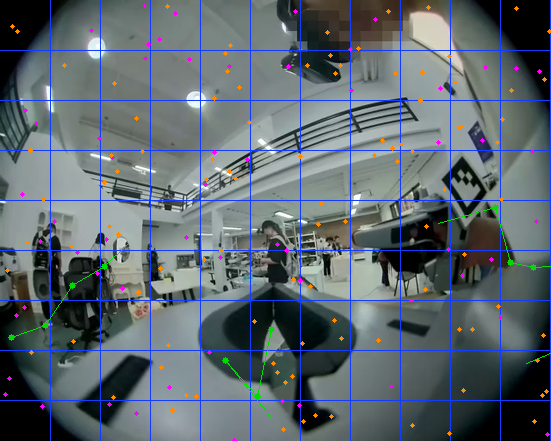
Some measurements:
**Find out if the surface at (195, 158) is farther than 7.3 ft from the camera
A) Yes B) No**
A

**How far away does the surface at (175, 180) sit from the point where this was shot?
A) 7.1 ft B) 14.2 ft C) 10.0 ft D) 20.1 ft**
D

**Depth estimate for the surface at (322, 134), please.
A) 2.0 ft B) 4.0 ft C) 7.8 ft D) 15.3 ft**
C

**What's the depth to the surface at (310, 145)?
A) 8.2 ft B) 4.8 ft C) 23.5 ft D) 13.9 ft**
A

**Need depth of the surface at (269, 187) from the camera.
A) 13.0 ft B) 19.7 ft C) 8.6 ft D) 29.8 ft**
C

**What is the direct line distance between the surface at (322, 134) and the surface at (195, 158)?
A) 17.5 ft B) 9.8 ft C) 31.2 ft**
A

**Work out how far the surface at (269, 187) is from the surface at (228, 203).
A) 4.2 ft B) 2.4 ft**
A

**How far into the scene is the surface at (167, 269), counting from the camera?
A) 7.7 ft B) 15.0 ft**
B

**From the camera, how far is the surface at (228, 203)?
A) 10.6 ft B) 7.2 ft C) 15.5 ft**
A

